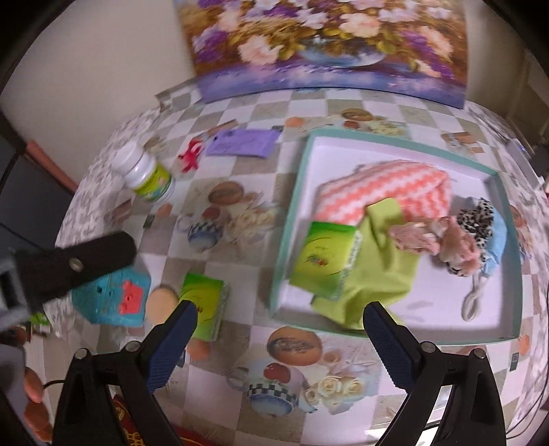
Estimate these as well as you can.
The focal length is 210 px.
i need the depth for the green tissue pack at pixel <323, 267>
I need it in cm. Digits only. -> 17.0
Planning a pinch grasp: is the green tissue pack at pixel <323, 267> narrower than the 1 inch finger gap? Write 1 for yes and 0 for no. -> 0
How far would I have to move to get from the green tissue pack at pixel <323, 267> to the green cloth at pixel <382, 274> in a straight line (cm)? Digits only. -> 5.3
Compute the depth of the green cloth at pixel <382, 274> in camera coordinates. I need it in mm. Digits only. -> 163
